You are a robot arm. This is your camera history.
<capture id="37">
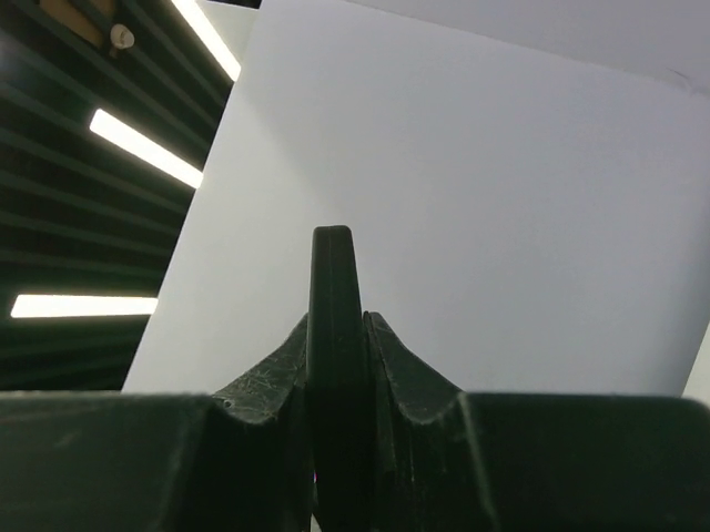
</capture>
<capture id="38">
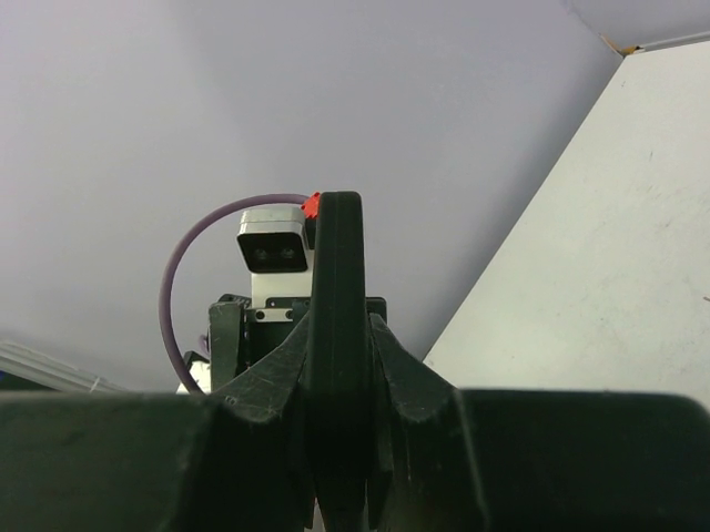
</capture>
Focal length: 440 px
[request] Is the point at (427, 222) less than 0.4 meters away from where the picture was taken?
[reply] no
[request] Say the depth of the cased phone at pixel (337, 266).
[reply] ~0.10 meters
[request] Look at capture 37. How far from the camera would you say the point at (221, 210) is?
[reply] ~0.85 meters
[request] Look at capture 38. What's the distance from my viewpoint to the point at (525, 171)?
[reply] ~0.86 meters
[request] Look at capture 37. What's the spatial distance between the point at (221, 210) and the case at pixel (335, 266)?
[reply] ~0.78 meters
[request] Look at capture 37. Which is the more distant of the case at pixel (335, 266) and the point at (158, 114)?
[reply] the point at (158, 114)
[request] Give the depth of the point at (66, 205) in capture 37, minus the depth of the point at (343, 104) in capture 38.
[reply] 1.26 meters
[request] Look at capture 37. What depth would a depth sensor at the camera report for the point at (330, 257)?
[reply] ~0.12 meters
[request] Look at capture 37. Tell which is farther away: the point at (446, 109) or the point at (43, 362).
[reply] the point at (43, 362)
